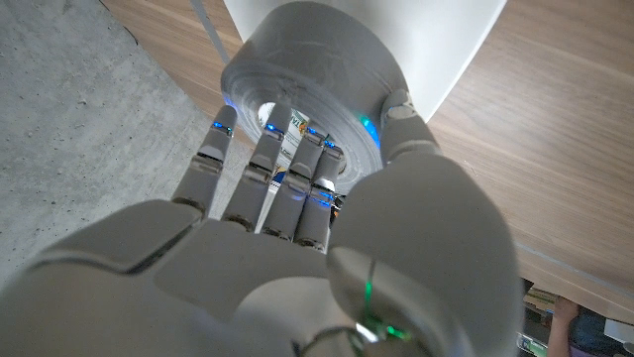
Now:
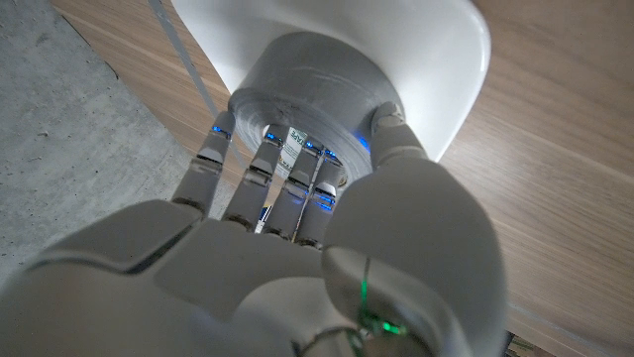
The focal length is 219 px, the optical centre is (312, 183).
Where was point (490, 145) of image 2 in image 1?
[510, 68]
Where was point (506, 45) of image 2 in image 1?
out of view
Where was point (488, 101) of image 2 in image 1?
[508, 15]
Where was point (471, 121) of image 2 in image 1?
[489, 43]
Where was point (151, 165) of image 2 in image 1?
[176, 131]
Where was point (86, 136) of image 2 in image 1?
[118, 103]
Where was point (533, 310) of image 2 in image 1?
[553, 254]
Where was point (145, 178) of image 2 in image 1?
[172, 144]
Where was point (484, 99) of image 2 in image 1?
[504, 13]
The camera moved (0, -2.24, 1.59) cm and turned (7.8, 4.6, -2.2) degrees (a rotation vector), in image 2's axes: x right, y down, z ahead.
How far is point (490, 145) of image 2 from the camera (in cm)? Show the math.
In image 1: (510, 68)
Lens distortion: small, but non-square pixels can throw off triangulation
Estimated depth: about 16.0 cm
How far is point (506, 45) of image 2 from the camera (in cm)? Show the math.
In image 1: out of view, so can't triangulate
Estimated depth: about 10.9 cm
